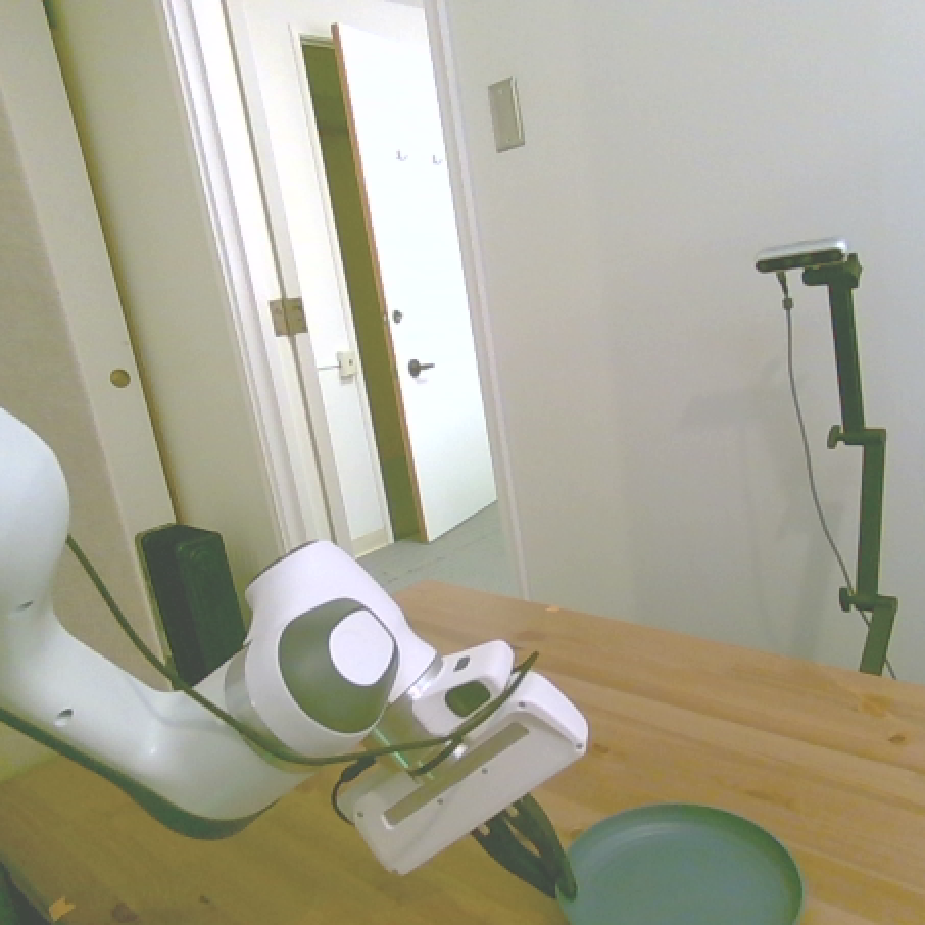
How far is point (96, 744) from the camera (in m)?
0.485
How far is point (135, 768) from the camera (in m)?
0.501
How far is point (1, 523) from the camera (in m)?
0.380
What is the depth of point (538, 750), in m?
0.601
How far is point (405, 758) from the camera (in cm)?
58.5
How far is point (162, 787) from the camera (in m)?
0.506
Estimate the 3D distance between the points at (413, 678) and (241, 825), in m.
0.146
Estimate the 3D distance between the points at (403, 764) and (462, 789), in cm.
5.5
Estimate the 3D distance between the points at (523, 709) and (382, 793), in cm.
13.5
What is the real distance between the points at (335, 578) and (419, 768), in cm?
15.8
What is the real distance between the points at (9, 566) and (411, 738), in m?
0.290
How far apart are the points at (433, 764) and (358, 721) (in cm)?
11.9
